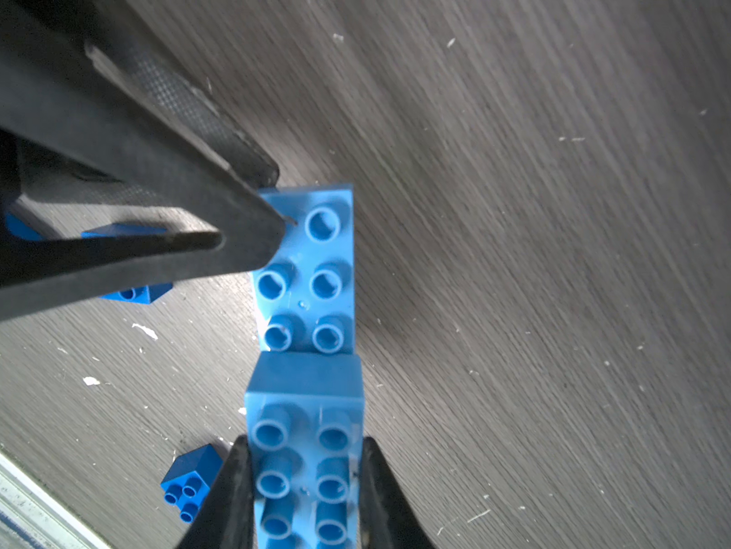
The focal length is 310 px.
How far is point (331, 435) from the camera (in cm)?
8.1
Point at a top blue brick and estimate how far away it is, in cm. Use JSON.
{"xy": [303, 287], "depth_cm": 8.7}
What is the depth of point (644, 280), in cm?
13.2
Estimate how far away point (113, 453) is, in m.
0.217
